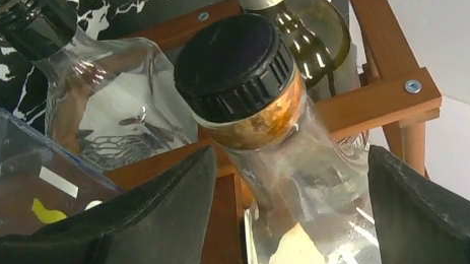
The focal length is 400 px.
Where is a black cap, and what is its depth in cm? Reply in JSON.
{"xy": [236, 67], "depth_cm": 8.9}
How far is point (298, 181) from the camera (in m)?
0.131
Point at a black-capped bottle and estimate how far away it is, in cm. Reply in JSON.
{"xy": [116, 111], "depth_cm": 21.2}
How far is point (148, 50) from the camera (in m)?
0.235
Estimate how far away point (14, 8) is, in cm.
16.7
